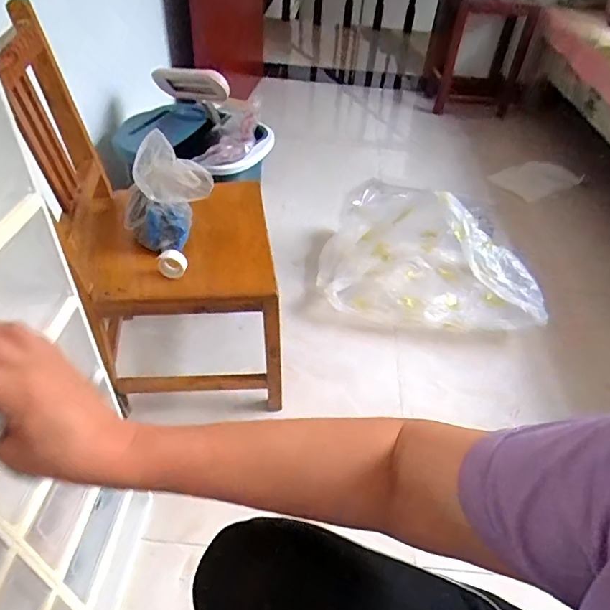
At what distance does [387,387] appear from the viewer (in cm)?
113.4

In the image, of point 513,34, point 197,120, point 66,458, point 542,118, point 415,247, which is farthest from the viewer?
point 542,118

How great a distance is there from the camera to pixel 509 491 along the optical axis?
0.248 metres

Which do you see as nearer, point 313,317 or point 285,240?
point 313,317

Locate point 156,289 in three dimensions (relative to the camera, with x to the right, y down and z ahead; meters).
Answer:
(-0.241, -0.025, 0.768)

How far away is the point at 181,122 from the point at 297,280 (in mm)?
503

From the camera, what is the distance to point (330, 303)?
1.193 m

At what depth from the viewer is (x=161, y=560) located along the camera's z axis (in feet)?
2.450

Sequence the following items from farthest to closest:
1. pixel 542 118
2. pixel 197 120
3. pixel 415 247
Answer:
pixel 542 118
pixel 415 247
pixel 197 120

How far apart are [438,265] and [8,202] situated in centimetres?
118.3

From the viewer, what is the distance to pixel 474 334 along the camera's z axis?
1.219m

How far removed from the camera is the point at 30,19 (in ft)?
2.288

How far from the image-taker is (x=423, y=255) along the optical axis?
54.60 inches

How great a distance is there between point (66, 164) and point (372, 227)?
2.777ft

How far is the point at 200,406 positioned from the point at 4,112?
2.340ft

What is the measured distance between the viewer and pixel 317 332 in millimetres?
1157

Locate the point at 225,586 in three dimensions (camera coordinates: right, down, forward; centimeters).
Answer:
(-6.4, 22.9, 38.4)

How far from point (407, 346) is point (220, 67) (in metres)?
1.850

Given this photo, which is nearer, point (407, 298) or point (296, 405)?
point (296, 405)

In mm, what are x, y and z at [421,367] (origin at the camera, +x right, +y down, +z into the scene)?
(290, 156, 1172)

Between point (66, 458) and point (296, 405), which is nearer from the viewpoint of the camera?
point (66, 458)

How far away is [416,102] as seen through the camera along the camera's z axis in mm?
2283

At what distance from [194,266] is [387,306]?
1.955ft
